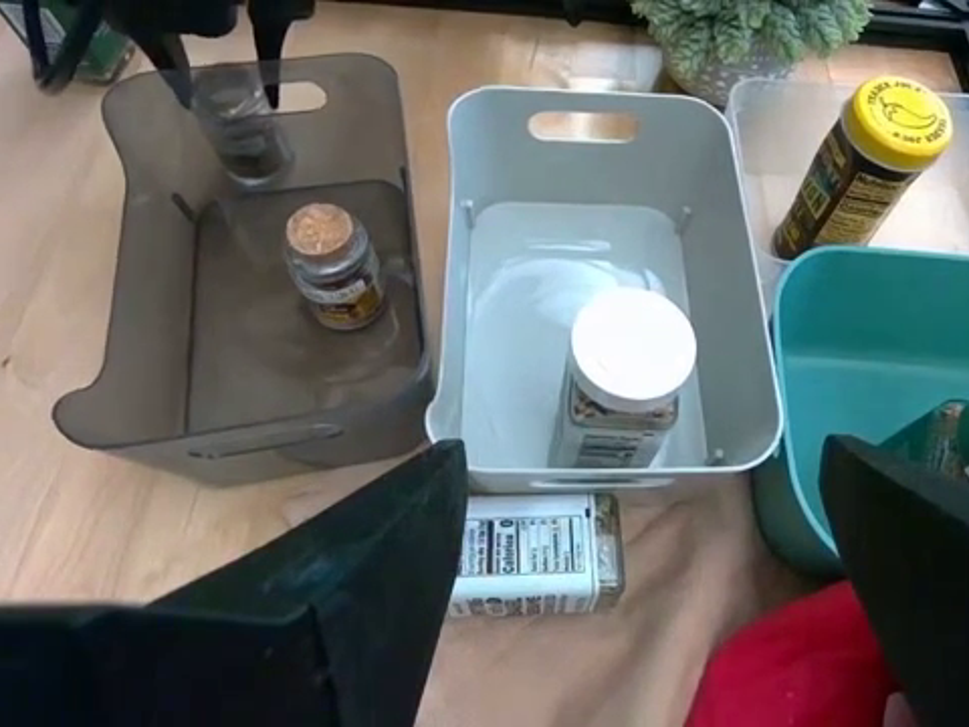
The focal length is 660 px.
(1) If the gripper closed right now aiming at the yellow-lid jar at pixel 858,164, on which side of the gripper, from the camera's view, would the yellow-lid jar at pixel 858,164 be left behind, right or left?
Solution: right
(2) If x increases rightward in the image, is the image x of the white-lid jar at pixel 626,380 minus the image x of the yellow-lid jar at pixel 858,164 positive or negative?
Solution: negative
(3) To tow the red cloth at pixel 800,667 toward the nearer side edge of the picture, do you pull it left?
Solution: no
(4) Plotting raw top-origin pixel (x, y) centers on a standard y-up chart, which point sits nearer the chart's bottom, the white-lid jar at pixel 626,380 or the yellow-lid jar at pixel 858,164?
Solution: the yellow-lid jar
